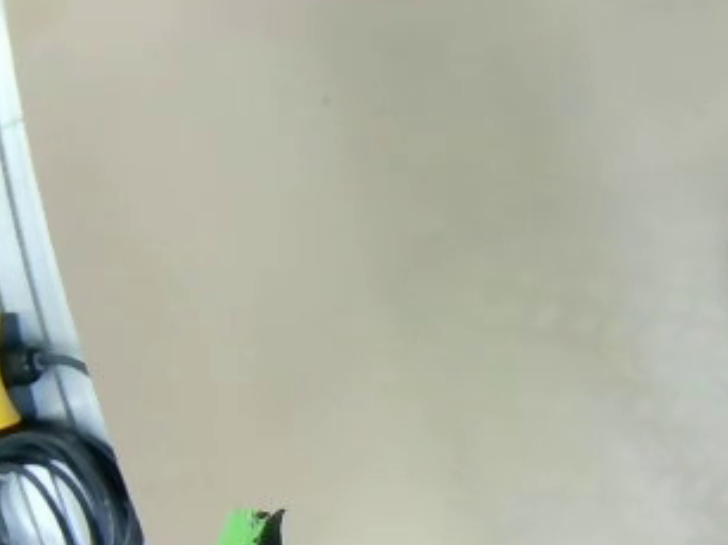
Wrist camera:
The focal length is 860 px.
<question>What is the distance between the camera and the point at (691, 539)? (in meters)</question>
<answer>Its depth is about 0.342 meters.</answer>
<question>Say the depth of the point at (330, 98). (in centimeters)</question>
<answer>The camera is 36.4 centimeters from the point at (330, 98).</answer>
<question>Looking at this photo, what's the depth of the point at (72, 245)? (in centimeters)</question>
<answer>Close to 39.1 centimeters.</answer>
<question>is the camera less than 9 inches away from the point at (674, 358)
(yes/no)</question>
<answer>no</answer>
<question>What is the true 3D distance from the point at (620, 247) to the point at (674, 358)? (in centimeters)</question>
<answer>Roughly 5.3 centimeters.</answer>
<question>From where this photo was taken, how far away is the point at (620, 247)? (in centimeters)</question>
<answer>I'd say 34.3 centimeters.</answer>
